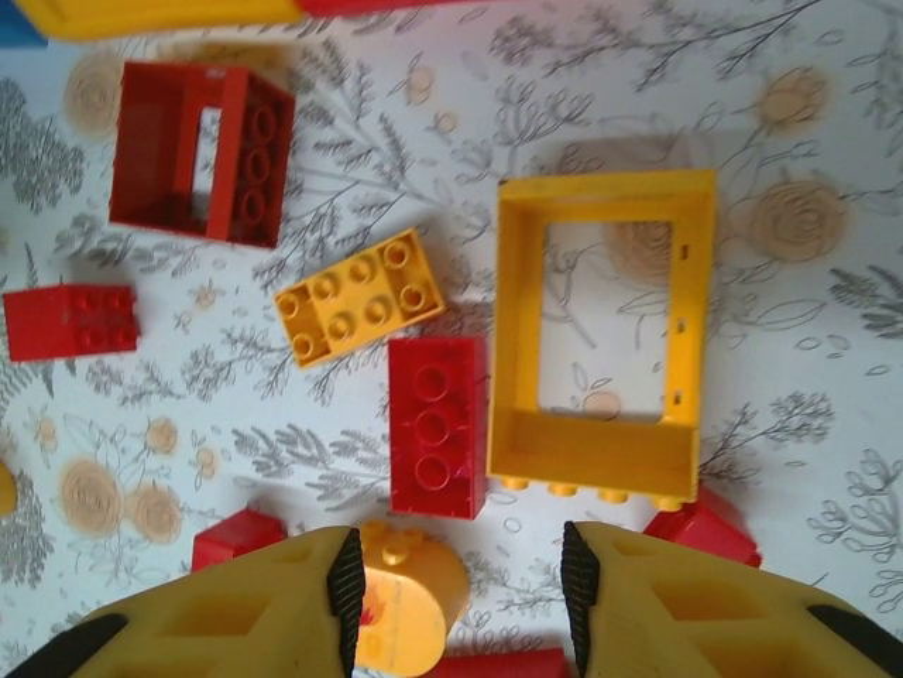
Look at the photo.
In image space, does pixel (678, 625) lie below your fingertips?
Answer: Yes.
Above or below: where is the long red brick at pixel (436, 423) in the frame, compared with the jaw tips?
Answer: The long red brick at pixel (436, 423) appears above the jaw tips in the frame.
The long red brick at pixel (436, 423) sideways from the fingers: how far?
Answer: To line the gripper up with the long red brick at pixel (436, 423), it needs to move 0.7 cm left.
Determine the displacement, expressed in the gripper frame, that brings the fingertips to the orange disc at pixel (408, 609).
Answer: The arm brings its fingertips to the orange disc at pixel (408, 609) by translating the gripper 1.7 cm left, 9.5 cm down and 6.4 cm forward.
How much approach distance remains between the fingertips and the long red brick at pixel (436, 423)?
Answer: In the pointing direction, the distance still to close between the jaws and the long red brick at pixel (436, 423) is 9.5 cm.
